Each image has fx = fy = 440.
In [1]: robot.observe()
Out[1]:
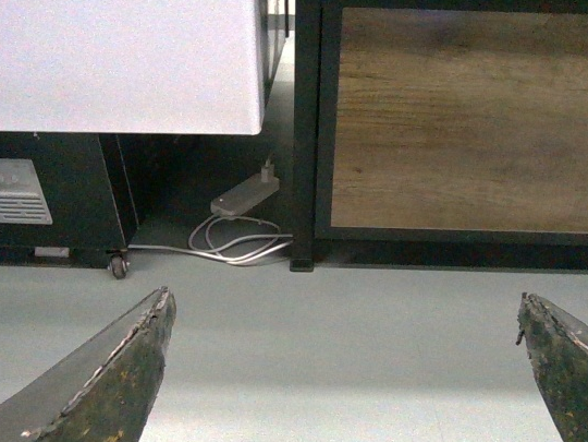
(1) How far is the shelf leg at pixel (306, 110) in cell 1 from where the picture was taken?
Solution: 737 millimetres.
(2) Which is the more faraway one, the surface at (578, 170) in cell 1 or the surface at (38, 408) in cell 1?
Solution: The surface at (578, 170) in cell 1.
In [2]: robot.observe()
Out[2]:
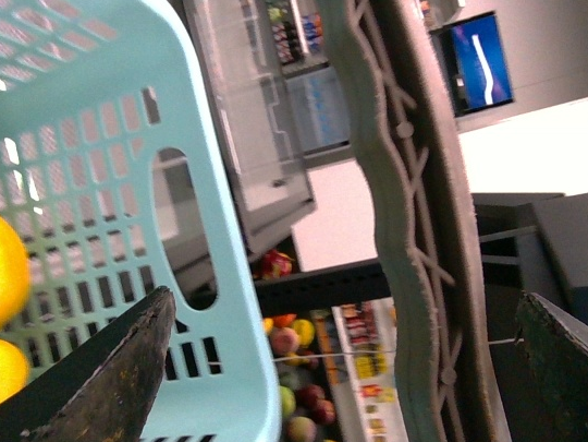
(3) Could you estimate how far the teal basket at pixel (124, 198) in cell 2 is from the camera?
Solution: 287 millimetres.
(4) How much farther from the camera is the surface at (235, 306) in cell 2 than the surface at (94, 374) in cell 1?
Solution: 215 millimetres.
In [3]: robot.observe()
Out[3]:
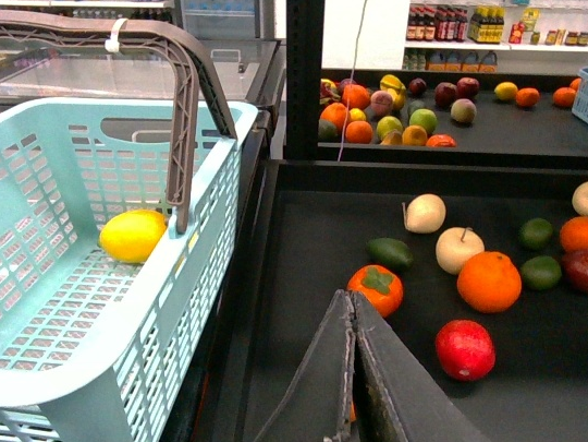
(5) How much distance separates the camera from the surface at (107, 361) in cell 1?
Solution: 74 millimetres.
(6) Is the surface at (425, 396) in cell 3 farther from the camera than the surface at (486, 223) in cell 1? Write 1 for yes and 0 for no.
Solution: 0
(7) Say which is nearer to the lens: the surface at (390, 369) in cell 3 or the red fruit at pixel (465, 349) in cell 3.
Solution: The surface at (390, 369) in cell 3.
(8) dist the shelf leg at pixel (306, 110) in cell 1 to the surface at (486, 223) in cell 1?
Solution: 446 millimetres.
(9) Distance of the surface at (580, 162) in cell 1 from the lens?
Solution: 800 millimetres.
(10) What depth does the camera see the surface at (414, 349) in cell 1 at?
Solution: 792 millimetres.
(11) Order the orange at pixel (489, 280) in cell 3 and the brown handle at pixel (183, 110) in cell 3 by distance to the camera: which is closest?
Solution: The brown handle.
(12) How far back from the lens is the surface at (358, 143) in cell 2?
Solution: 79 millimetres.
